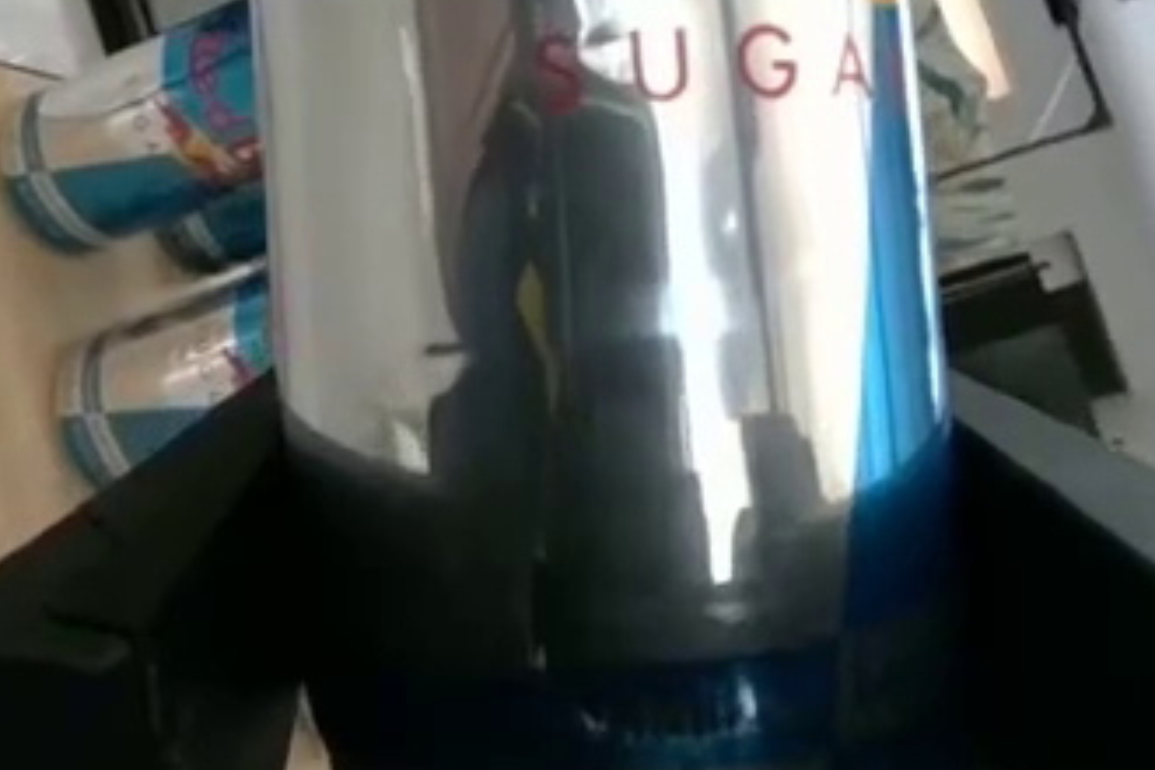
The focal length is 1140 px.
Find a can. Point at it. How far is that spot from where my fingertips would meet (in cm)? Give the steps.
Where the fingertips would meet: at (597, 432), depth: about 10.9 cm
Can: at (610, 344), depth: about 7.5 cm
Ahead = object depth - fingertip depth = 7.5 - 10.9 = -3.4 cm
Right of the fingertips: about -0.2 cm
Down from the fingertips: about -1.2 cm
Straight-line distance = sqrt(ahead^2 + right^2 + down^2) = sqrt((-3.4)^2 + (-0.2)^2 + (-1.2)^2) = 3.6 cm
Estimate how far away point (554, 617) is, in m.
0.075
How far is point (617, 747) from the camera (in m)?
0.074
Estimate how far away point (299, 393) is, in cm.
8.7
